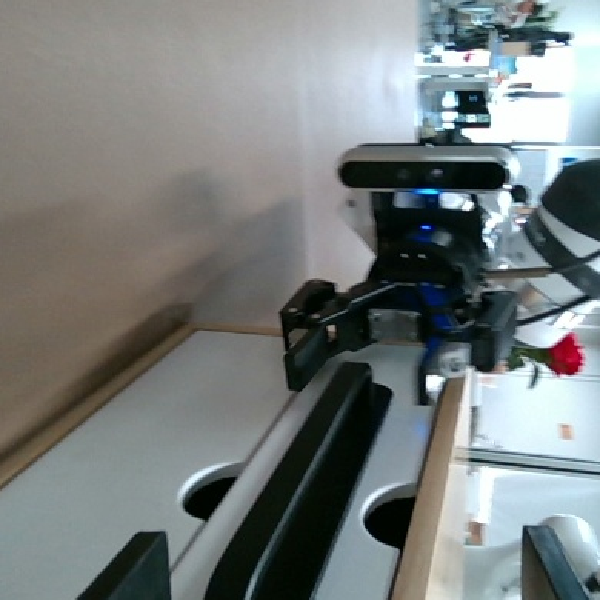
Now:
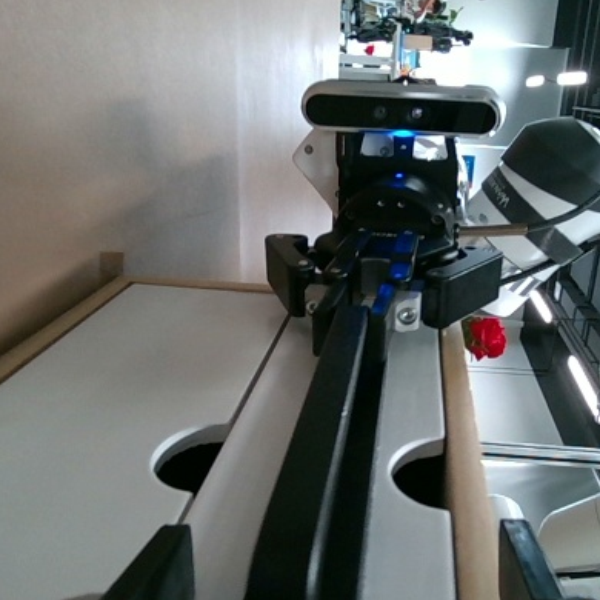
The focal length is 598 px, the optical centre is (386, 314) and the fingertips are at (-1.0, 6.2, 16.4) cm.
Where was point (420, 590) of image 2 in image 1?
out of view
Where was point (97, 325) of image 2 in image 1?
[164, 369]
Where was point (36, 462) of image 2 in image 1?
[97, 490]
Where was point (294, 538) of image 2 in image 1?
[243, 564]
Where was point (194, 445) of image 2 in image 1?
[219, 478]
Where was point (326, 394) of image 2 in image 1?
[305, 446]
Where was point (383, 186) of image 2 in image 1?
[408, 240]
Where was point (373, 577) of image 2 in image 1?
out of view
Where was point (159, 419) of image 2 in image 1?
[194, 456]
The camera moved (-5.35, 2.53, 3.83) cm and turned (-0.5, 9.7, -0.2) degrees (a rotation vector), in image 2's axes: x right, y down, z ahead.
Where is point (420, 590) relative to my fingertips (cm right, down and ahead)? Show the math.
Match in image 1: out of view, so can't triangulate
Depth ≈ 15.9 cm
Right of the camera = (x − centre x) × depth ÷ focal length = (420 − 386) × 15.9 ÷ 598 = 0.9 cm
Down from the camera = (y − centre y) × depth ÷ focal length = (590 − 314) × 15.9 ÷ 598 = 7.3 cm
From the fingertips = (right, down, depth) − fingertips = (0.9, 7.3, 15.9) − (-1.0, 6.2, 16.4) = (1.9, 1.1, -0.5) cm
Between the fingers? maybe
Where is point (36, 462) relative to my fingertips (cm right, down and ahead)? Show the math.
Match in image 1: (97, 490)
Lens distortion: small
With the camera's turn undone = (97, 490) rotated by (0.5, -9.7, 0.2) degrees = (-40, 501)
Parallax in x = -40 − 36 = -76 px
Pixels from centre = -40 − 386 = -426 px
Depth = (focal length × move right − pixels from centre × move ahead) ÷ parallax = (598 × (-5.35) − (-426) × 3.83) ÷ (-76) = (-3199.3 − (-1631.58)) ÷ (-76) = -1567.72 ÷ (-76) = 20.6 cm
Right of the camera ≈ -12.2 cm
Down from the camera ≈ 5.2 cm
From the fingertips = (right, down, depth) − fingertips = (-12.2, 5.2, 20.6) − (-1.0, 6.2, 16.4) = (-11.2, -1.0, 4.2) cm
Between the fingers? no
